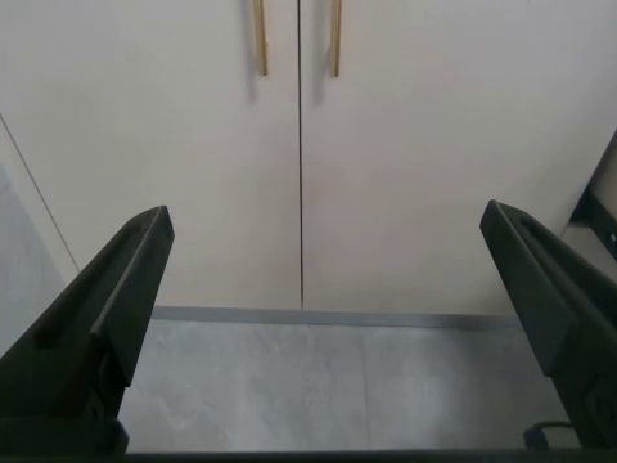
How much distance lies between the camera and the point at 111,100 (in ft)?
1.733

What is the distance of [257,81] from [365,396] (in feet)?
1.873

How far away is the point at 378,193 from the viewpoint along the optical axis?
1.999 feet

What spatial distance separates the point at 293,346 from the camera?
33.13 inches

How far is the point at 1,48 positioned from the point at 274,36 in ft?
1.087

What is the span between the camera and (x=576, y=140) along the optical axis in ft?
1.786

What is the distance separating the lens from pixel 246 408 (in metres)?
0.743

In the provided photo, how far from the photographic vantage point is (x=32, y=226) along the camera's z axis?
0.657m

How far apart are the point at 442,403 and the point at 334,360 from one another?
0.691ft

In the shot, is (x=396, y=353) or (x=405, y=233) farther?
(x=396, y=353)

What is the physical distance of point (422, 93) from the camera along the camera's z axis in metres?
0.513

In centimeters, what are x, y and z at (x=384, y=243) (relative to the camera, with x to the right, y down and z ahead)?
(12.2, 2.1, 67.1)

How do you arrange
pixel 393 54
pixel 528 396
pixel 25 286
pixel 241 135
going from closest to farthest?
pixel 393 54 < pixel 241 135 < pixel 25 286 < pixel 528 396

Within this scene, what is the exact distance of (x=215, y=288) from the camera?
74.7cm

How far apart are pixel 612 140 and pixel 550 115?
10.7 centimetres

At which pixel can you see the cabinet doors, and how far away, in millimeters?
(300,129), 551 millimeters

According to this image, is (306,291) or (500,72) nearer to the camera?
(500,72)

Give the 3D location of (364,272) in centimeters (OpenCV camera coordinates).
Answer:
(9.5, 7.0, 71.4)
